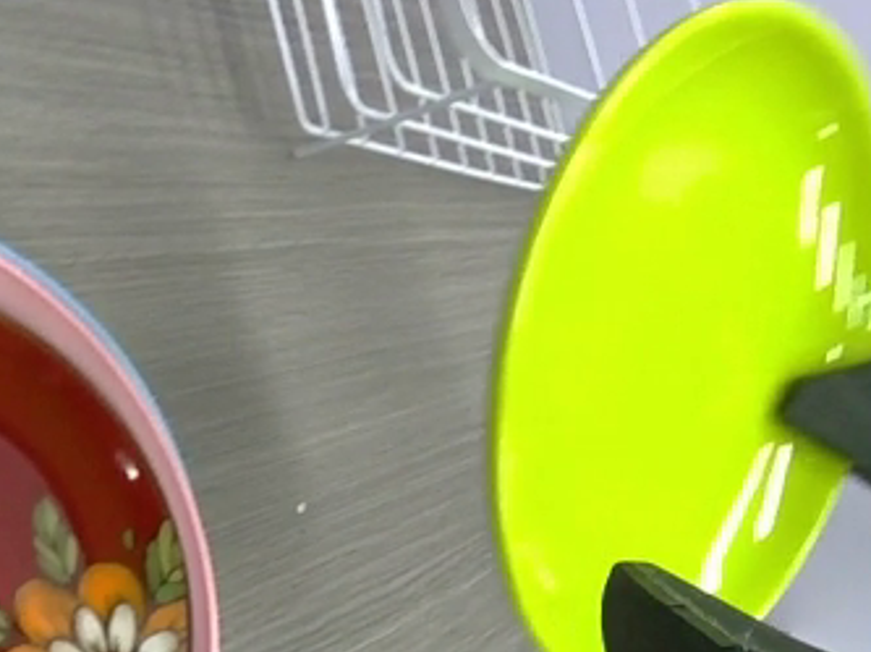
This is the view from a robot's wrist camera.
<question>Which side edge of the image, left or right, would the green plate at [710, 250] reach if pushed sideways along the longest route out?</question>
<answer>left</answer>
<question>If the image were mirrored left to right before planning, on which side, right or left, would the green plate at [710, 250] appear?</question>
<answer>left</answer>
